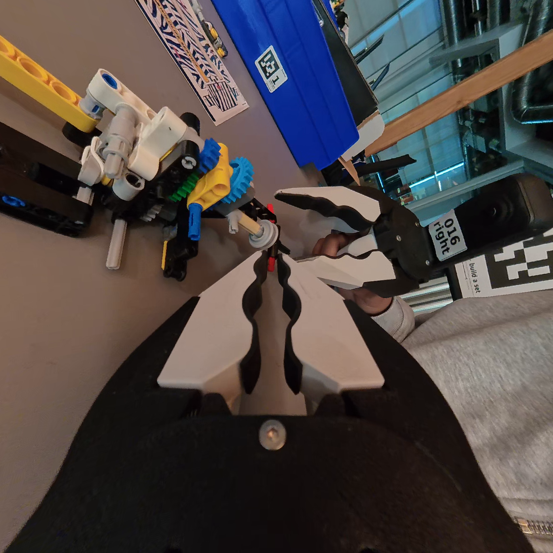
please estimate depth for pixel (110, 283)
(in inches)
3.9 in from the camera.

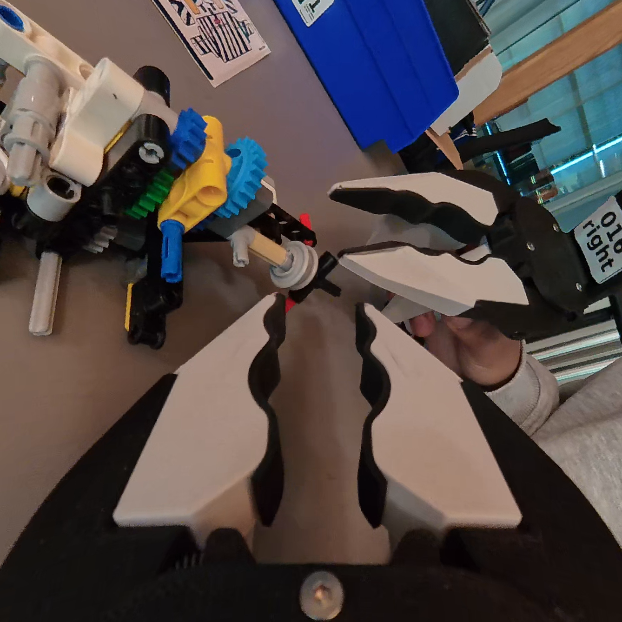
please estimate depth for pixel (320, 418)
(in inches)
7.3 in from the camera.

